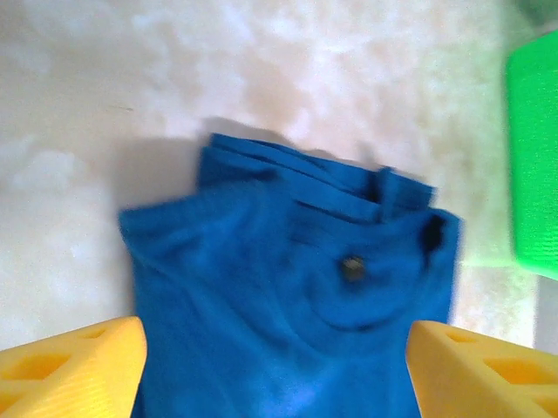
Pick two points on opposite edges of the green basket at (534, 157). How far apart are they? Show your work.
Physical size ~ 29.9 cm
Edges: (531, 41), (531, 269)
Size in the image = 269 - 41 = 228 px
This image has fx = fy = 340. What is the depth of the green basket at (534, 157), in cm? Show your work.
Depth = focal length * physical size / size in the image = 340 * 29.9 / 228 = 44.6 cm
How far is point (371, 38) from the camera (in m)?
0.25
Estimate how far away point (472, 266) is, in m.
0.40
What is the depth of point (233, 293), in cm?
15.0
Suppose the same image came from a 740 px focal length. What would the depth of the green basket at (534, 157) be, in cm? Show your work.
Depth = focal length * physical size / size in the image = 740 * 29.9 / 228 = 97.0 cm
